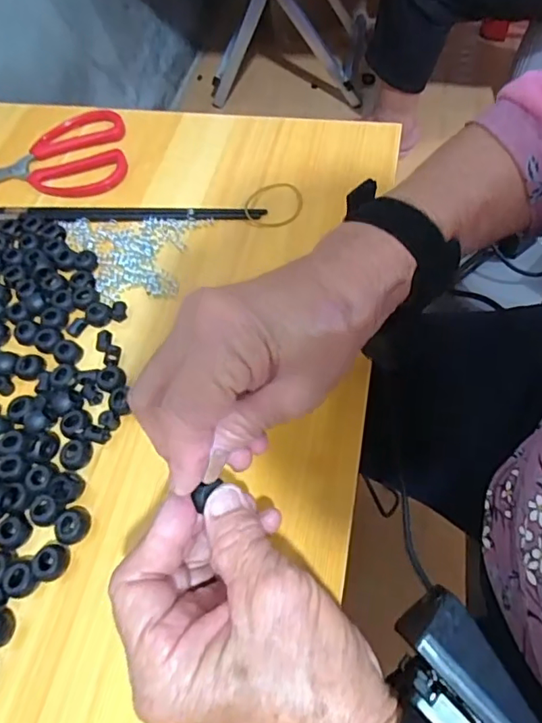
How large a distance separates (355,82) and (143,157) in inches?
37.54

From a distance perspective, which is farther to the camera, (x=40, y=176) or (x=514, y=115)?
(x=40, y=176)

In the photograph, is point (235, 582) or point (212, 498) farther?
point (212, 498)

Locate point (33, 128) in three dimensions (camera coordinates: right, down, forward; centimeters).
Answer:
(-22.2, -22.3, 49.1)

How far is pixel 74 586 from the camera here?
31.7 centimetres

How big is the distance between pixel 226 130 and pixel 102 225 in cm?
13.9

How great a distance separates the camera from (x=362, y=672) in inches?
8.63

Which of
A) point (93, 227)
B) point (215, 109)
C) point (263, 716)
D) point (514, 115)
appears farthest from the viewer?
point (215, 109)

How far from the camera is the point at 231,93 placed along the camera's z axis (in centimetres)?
133.1

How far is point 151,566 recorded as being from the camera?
0.805 ft

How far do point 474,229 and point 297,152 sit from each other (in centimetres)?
22.5

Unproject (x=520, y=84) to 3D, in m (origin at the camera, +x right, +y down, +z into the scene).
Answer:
(0.141, -0.157, 0.264)

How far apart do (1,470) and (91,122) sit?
32.6 cm

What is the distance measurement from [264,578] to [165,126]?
41.3 cm

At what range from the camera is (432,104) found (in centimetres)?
110.5

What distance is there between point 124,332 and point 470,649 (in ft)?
0.908

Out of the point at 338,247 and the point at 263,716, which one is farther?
the point at 338,247

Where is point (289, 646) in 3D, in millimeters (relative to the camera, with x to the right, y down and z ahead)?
(9, 106, 216)

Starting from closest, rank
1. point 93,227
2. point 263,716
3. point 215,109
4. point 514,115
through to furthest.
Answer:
point 263,716, point 514,115, point 93,227, point 215,109

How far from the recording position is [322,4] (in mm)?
1210

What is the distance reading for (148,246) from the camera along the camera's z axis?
0.409m

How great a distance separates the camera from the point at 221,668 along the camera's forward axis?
214mm

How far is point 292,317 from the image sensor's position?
0.222 metres
